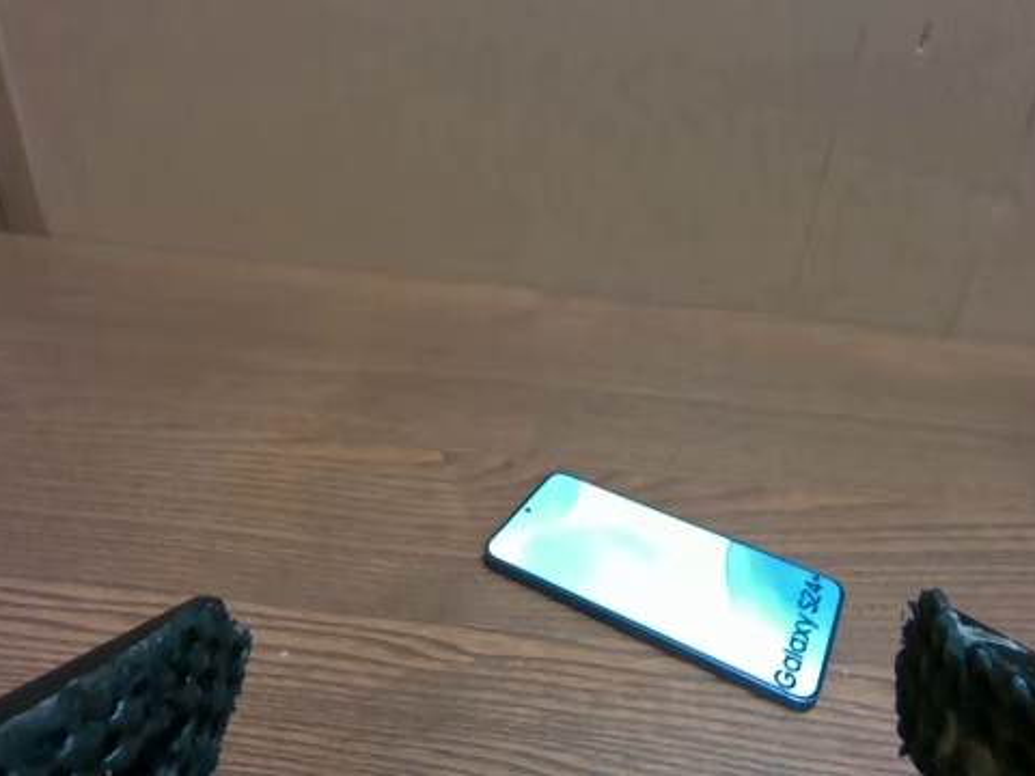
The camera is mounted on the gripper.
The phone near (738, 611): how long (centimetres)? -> ~16 cm.
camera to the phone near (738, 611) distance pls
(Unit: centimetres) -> ~31 cm.
